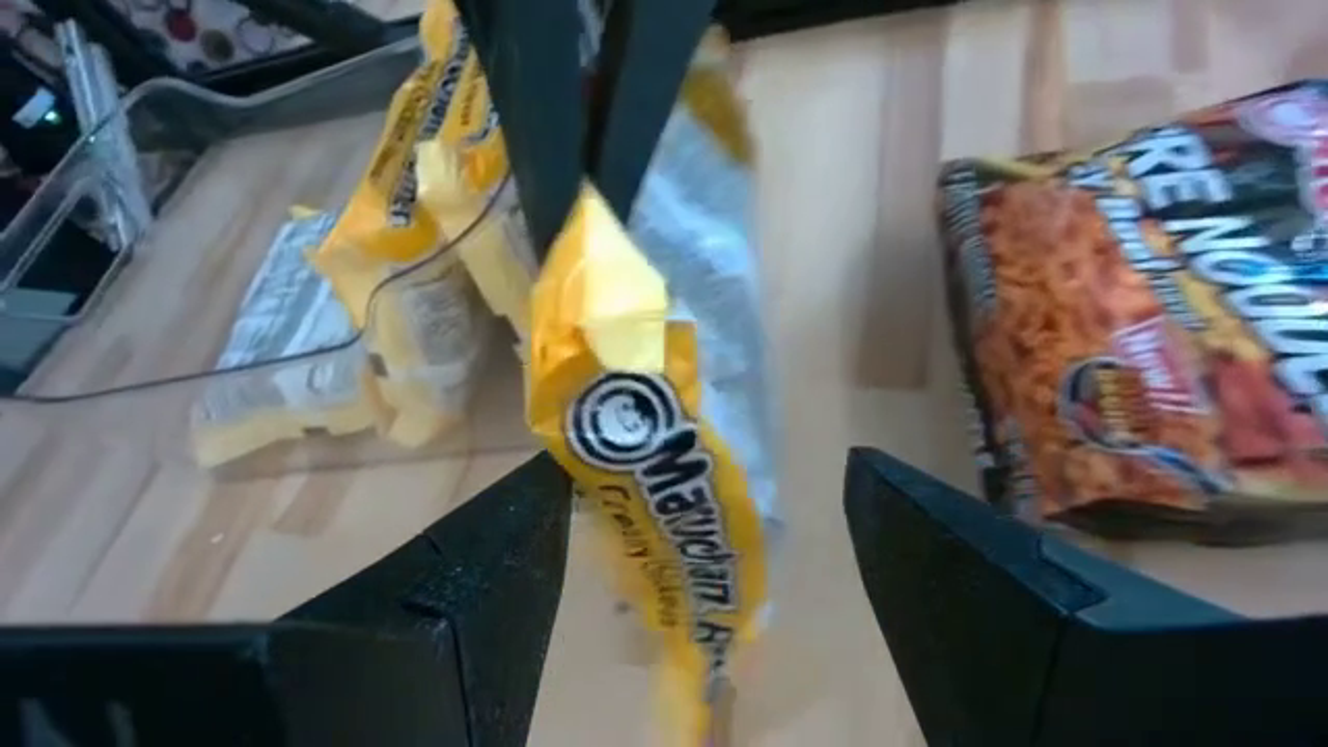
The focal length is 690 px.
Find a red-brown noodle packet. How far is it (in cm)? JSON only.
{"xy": [1163, 355], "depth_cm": 15.9}
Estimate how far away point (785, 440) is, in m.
0.224
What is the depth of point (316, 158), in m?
0.460
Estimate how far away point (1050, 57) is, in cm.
27.0
